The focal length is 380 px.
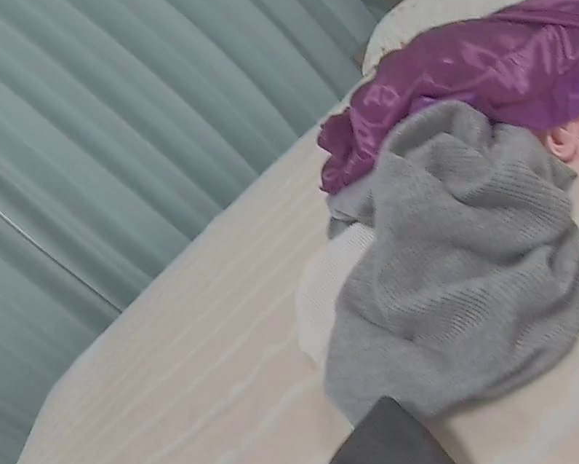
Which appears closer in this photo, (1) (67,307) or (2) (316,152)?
(2) (316,152)

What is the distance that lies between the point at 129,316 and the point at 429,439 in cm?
100.9

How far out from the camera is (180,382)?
440 mm

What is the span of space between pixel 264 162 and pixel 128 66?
1.933 feet

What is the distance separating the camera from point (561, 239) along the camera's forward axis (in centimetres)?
18.0

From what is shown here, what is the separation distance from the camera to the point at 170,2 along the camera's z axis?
120.9 centimetres

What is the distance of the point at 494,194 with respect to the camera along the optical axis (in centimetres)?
18.4

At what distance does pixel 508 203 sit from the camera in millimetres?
183

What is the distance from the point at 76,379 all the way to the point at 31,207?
0.72 metres

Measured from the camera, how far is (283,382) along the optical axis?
305 mm

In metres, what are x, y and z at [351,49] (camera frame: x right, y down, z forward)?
(0.246, -0.700, 1.437)

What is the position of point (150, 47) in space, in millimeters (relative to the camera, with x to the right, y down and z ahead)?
(-450, -654, 1229)

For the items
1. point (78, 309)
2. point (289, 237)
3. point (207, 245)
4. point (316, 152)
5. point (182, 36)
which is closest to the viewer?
point (289, 237)

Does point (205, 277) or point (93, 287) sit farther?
point (93, 287)

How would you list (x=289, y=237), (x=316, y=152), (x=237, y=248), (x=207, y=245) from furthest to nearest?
(x=207, y=245) > (x=316, y=152) > (x=237, y=248) > (x=289, y=237)

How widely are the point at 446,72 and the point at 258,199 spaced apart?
2.114 ft

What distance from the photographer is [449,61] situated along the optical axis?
0.933 ft

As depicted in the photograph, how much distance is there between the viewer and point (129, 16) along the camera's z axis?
118.6 centimetres

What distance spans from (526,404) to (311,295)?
0.606 ft

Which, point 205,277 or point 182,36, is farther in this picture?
point 182,36

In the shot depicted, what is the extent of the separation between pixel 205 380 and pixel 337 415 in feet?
0.71

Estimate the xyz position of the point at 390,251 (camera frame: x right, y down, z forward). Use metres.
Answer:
(0.055, 0.009, 0.205)

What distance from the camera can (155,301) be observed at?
35.80 inches
